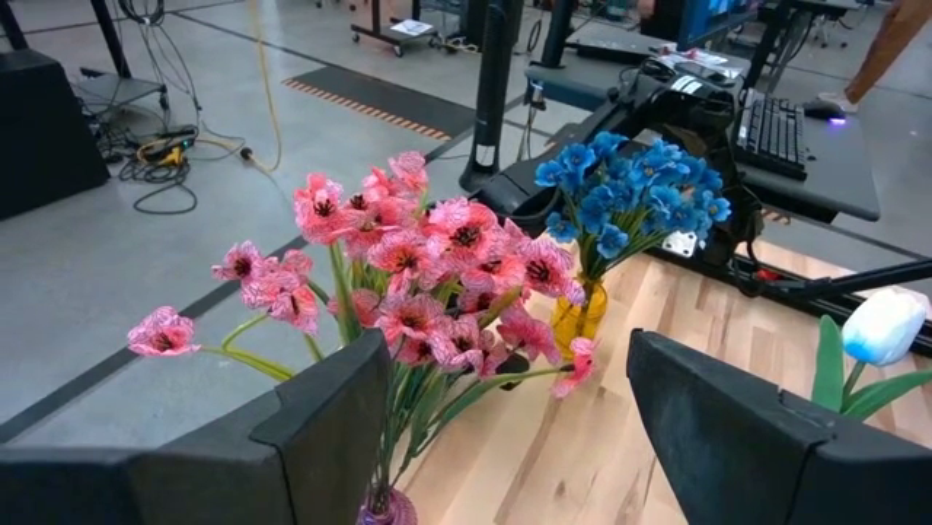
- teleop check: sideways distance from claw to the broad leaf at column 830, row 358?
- Should be 8.7 inches to the right.
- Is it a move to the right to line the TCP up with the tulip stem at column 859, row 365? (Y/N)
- Y
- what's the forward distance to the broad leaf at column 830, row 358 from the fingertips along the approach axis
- 6.6 inches ahead.
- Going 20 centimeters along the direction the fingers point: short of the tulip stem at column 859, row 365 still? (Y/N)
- N
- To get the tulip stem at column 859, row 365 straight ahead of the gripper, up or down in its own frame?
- It's down in the gripper's frame.
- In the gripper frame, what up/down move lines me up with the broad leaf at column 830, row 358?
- You'd move 4.0 inches down.
